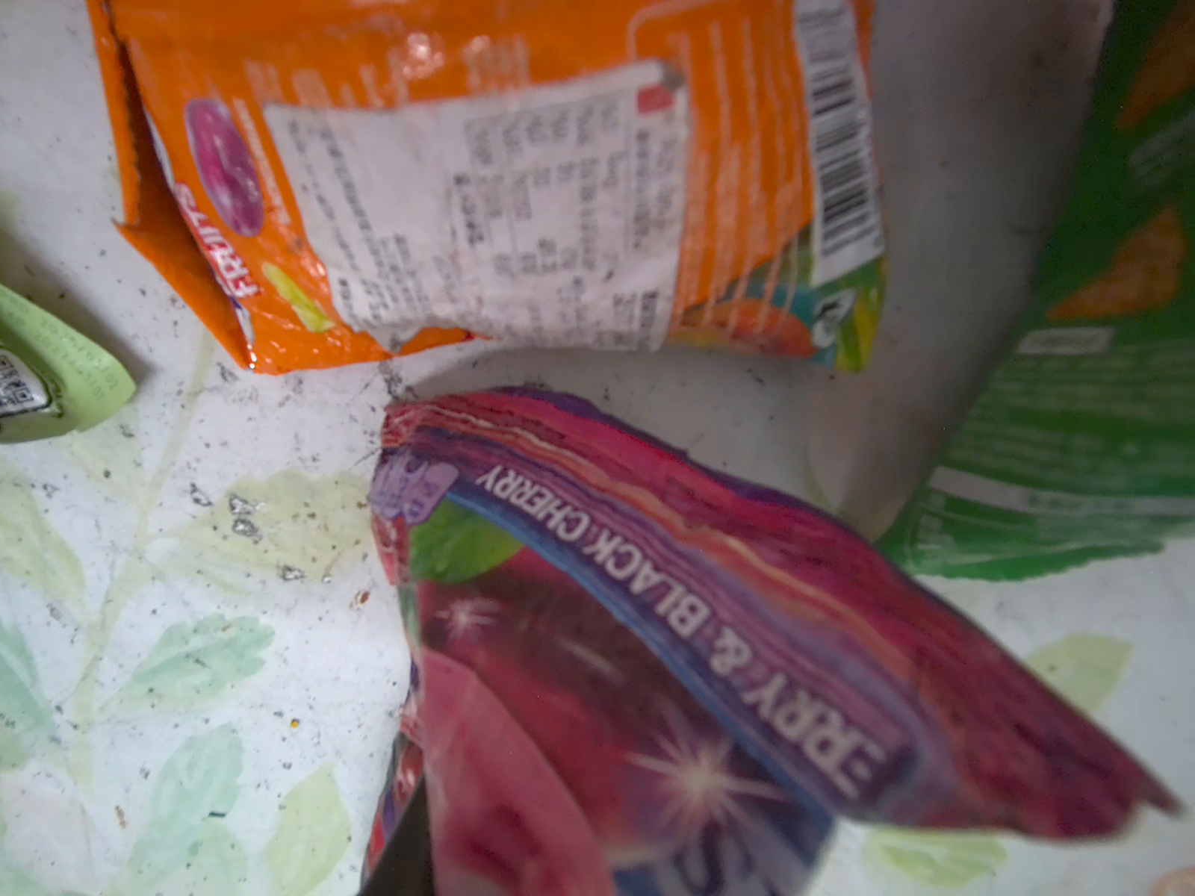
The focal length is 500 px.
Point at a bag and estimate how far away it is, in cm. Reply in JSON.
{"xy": [530, 172], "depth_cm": 6.2}
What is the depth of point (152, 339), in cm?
12.0
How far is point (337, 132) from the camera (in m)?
0.06
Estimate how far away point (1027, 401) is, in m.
0.09
